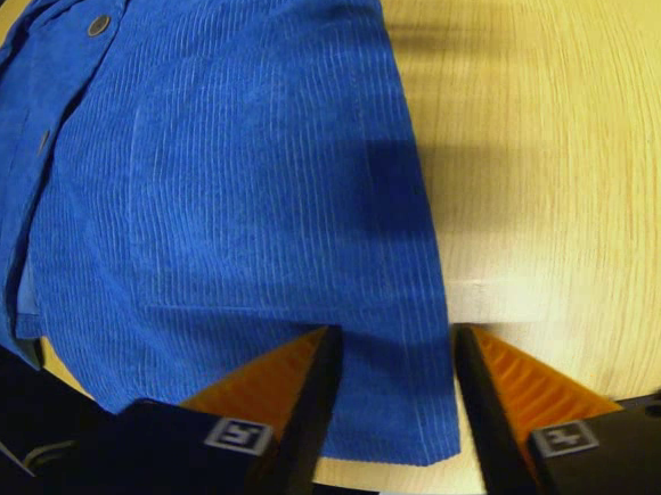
The surface at (181, 422) is at a depth of 78 mm.
Seen from the camera, the light wooden table at (629, 117) lies at a depth of 120 mm.
The image puts the surface at (478, 181) at a depth of 138 mm.
The camera's distance to the surface at (660, 125) comes out to 116 mm.
The surface at (525, 203) appears at a camera distance of 133 mm.
Seen from the camera, the surface at (250, 171) lies at a depth of 153 mm.
The distance from the surface at (350, 211) to the light wooden table at (629, 117) is 145 mm.
